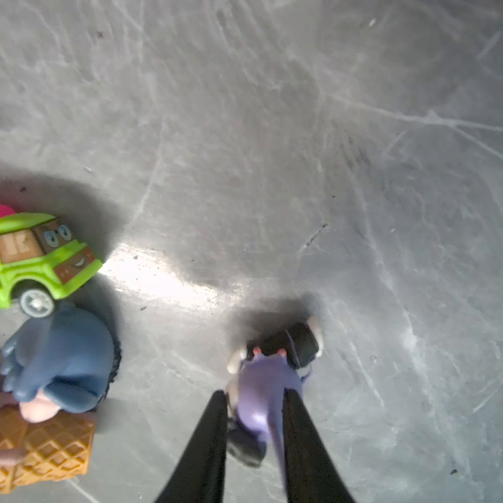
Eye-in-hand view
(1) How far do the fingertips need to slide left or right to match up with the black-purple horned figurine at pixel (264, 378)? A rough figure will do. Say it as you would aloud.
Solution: three millimetres right
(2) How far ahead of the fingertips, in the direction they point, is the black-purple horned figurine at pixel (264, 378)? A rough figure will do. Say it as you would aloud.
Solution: sixteen millimetres
